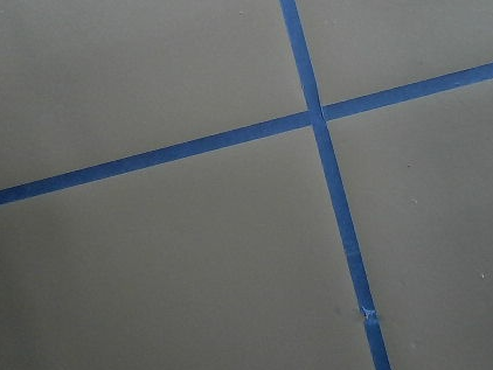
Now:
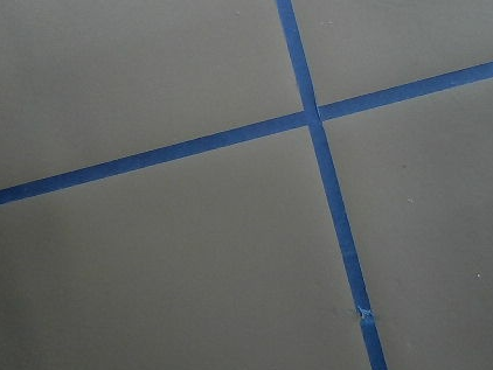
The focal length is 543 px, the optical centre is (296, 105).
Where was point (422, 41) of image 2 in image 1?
[426, 41]
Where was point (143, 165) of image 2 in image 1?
[146, 164]
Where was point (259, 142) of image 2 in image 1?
[263, 142]
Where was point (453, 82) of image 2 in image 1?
[458, 82]
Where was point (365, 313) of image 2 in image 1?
[368, 313]
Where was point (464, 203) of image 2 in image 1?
[468, 204]
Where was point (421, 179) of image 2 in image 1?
[425, 179]
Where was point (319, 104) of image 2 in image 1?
[323, 104]
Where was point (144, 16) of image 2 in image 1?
[147, 16]
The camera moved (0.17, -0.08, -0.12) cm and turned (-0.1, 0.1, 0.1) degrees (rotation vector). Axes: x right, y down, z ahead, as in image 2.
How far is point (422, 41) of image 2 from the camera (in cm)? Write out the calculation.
Same point in image 1: (426, 41)
Lens distortion: small
Corrected for the turn = (426, 41) rotated by (0.1, -0.1, -0.1) degrees = (425, 40)
Disparity in x = 425 - 422 = 3 px, too small to triangulate
Depth by eye ≈ 34.1 cm
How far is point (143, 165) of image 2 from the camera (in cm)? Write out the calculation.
Same point in image 1: (146, 164)
Lens distortion: small
Corrected for the turn = (146, 164) rotated by (0.1, -0.1, -0.1) degrees = (145, 163)
Disparity in x = 145 - 143 = 2 px, too small to triangulate
Depth by eye ≈ 35.2 cm
